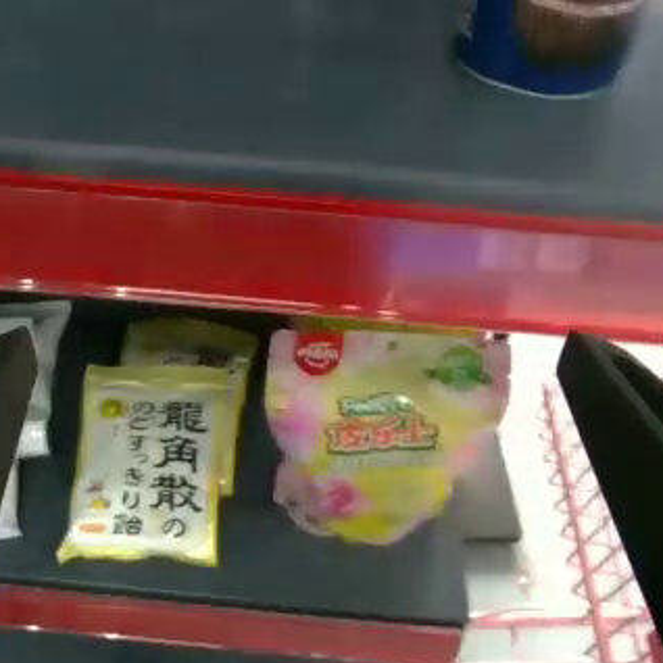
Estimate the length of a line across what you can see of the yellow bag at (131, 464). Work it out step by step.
Physical size ≈ 12.5 cm
Endpoints: (77, 459), (217, 472)
Size in pixels = √((217 − 77)² + (472 − 459)²) = 141 px
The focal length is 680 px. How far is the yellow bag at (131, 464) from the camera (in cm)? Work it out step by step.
Depth = focal length × physical size / size in pixels = 680 × 12.5 / 141 = 60.3 cm
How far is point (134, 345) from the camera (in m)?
0.693
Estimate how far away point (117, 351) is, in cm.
71.0
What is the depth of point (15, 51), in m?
0.279
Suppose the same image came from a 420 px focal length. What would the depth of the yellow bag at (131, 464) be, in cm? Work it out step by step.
Depth = focal length × physical size / size in pixels = 420 × 12.5 / 141 = 37.2 cm
